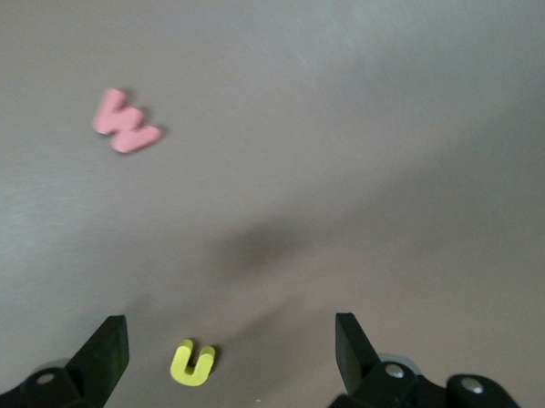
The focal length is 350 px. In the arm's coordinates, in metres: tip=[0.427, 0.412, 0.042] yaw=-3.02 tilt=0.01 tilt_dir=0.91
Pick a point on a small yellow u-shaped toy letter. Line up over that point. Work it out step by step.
Small yellow u-shaped toy letter: pixel (193, 376)
Going straight down, the gripper lands at: (237, 278)
Gap right in the picture: about -0.027 m
Gap up in the picture: about -0.060 m
Picture right, in the arm's axes = (cos(yaw), sin(yaw)) = (cos(-3.02), sin(-3.02)) = (-0.993, -0.121)
Picture up, in the arm's axes = (-sin(yaw), cos(yaw)) = (0.121, -0.993)
Move = gap right * picture right + gap up * picture up = -0.027 * (-0.993, -0.121) + (-0.060) * (0.121, -0.993) = (0.020, 0.063) m
Target = tip + move = (0.427, 0.412) + (0.020, 0.063) = (0.447, 0.475) m
Distance to move = sqrt(0.020^2 + 0.063^2) = 0.066 m
Lined up before moving (within 0.02 m)? 0.066 >= 0.02, so no
